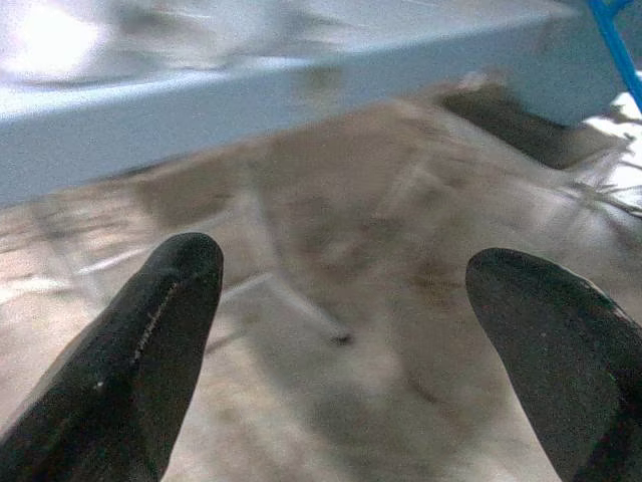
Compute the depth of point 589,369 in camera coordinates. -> That's 6.2 centimetres.
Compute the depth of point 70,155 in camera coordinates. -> I'd say 20.4 centimetres.
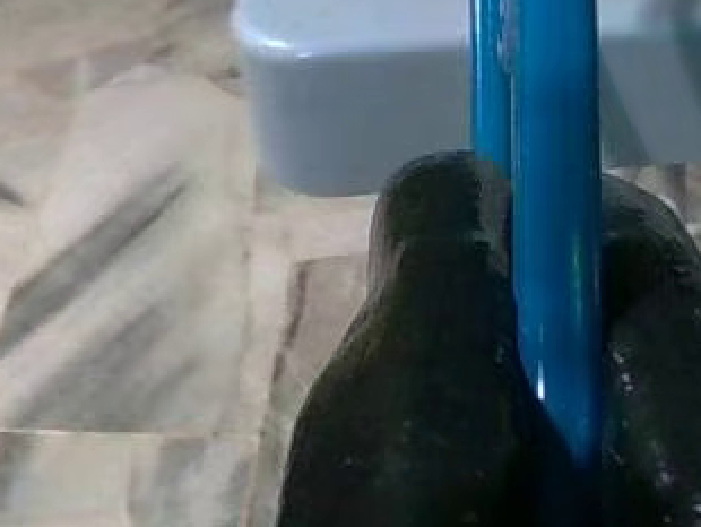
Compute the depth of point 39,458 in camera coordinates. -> That's 109.6 centimetres.
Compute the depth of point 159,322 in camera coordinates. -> I'd say 120.3 centimetres.
